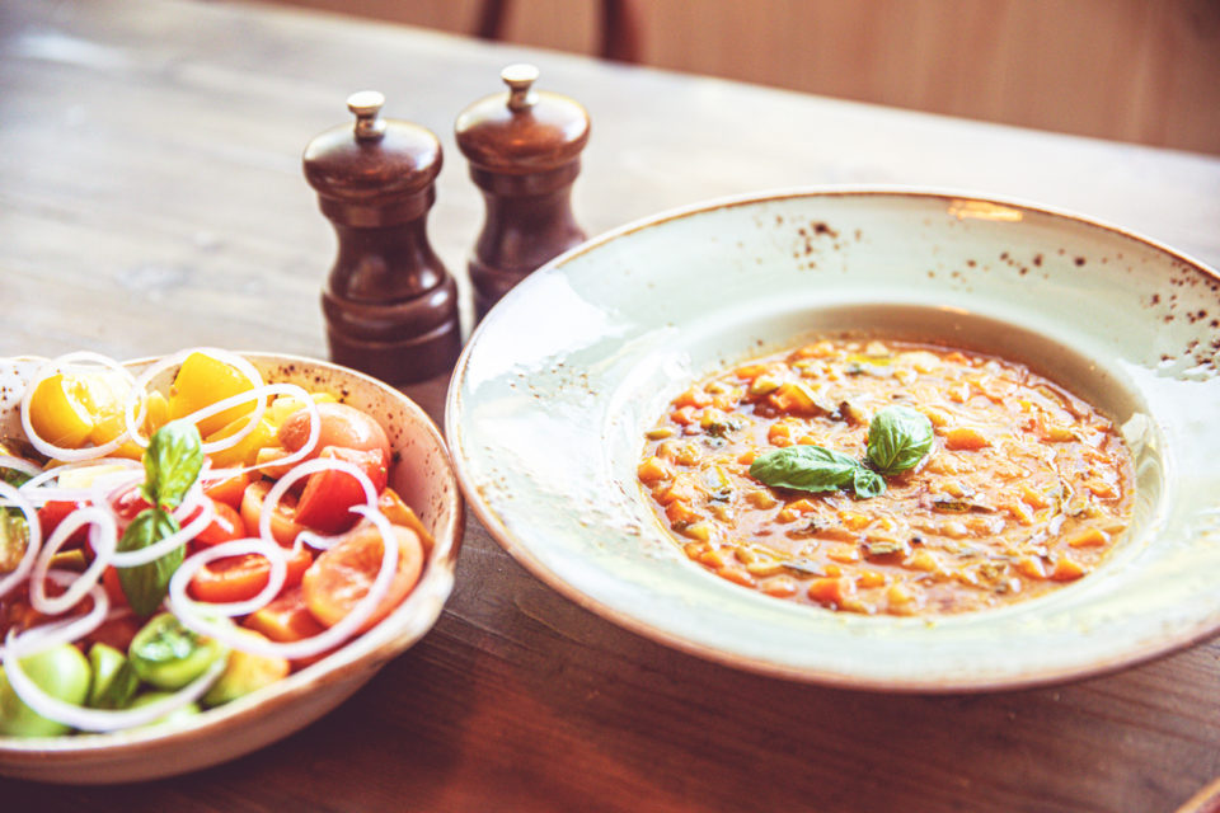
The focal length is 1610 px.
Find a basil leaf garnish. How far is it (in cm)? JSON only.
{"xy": [815, 470], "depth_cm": 50.8}
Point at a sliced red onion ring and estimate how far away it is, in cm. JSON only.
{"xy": [306, 643], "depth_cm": 43.4}
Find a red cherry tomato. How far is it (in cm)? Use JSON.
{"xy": [243, 577], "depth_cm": 45.1}
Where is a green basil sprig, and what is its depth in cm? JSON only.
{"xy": [159, 520], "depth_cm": 44.4}
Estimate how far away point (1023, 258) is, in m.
0.589
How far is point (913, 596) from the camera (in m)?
0.470
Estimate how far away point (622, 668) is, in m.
0.474
